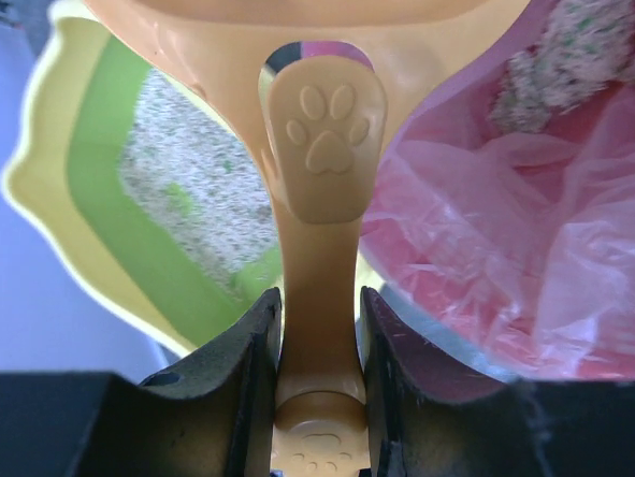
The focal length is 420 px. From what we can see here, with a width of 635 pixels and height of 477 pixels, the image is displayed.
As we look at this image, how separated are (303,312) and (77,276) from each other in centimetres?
36.9

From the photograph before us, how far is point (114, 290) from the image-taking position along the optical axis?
16.64 inches

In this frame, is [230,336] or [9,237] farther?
[9,237]

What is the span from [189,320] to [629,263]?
1.297 ft

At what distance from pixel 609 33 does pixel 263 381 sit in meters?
0.322

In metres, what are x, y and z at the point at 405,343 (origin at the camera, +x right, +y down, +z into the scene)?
(0.021, 0.024, 0.097)

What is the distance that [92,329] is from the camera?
595 millimetres

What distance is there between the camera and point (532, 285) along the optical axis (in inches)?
6.35

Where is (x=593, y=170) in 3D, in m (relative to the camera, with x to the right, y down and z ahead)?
(0.142, -0.035, 0.211)

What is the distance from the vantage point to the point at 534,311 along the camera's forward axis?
0.154 metres

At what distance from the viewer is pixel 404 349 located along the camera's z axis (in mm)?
93

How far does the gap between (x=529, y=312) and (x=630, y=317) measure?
3.4 cm

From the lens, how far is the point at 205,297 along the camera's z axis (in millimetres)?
495

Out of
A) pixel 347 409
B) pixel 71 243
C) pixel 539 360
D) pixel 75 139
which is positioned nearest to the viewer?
pixel 347 409

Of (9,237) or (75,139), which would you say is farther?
(9,237)

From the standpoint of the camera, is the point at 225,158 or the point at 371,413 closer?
the point at 371,413

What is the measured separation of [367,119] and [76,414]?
73 mm

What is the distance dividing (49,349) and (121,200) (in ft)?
0.713

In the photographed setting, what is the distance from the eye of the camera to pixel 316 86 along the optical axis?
0.084 m

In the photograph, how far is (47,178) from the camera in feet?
1.464

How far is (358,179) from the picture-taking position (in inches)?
3.72

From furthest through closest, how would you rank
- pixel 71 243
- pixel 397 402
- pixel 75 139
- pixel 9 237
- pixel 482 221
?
pixel 9 237
pixel 75 139
pixel 71 243
pixel 482 221
pixel 397 402

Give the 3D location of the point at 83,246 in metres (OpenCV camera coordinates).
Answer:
(-0.242, 0.008, 0.440)
